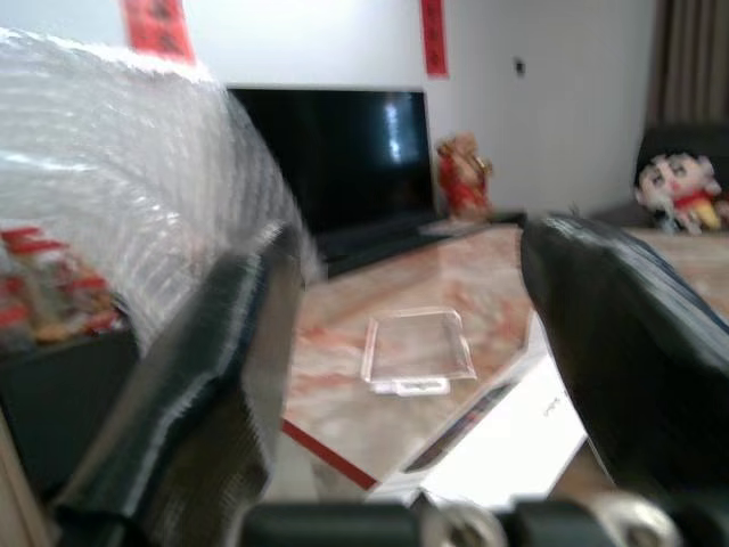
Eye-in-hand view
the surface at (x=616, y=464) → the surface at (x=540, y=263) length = 3.6 cm
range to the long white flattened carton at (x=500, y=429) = 30.8 cm
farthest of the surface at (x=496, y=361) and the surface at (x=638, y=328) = the surface at (x=496, y=361)
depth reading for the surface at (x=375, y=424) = 39.2 cm
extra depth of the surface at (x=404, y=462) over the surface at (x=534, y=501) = 28.1 cm
